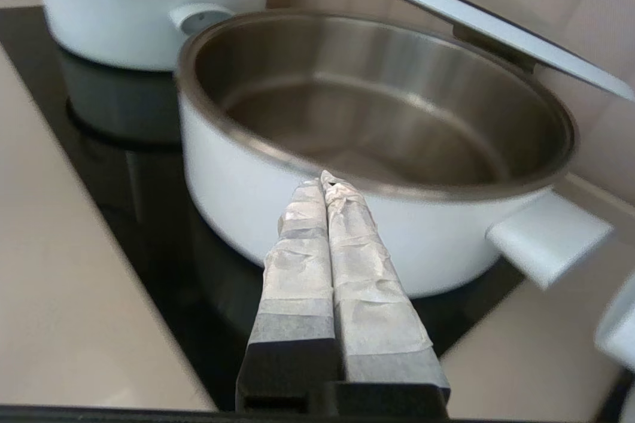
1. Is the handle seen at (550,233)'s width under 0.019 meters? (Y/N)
N
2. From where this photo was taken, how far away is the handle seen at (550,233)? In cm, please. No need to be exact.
approximately 24 centimeters
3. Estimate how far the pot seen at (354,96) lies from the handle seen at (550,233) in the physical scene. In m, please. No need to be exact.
approximately 0.29 meters
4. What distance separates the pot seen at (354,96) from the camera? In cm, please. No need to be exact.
approximately 47 centimeters
